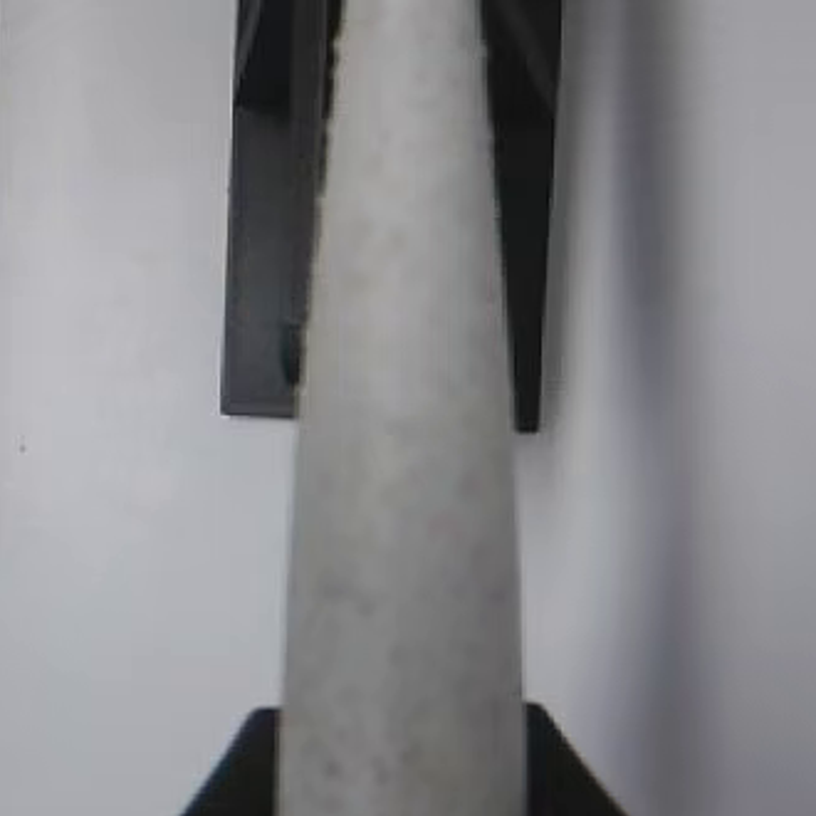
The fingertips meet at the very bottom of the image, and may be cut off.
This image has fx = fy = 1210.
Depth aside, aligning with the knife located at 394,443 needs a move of 0 cm left and 4 cm up.
